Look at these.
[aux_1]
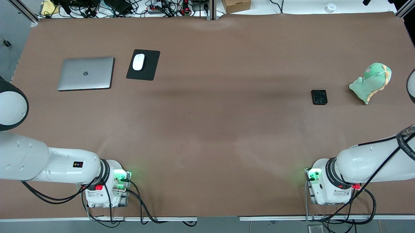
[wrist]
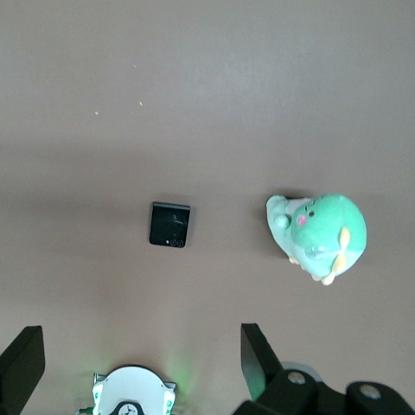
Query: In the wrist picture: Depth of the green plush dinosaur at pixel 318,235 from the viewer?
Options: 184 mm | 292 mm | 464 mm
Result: 464 mm
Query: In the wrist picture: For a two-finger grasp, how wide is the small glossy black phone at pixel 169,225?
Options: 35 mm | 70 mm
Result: 70 mm
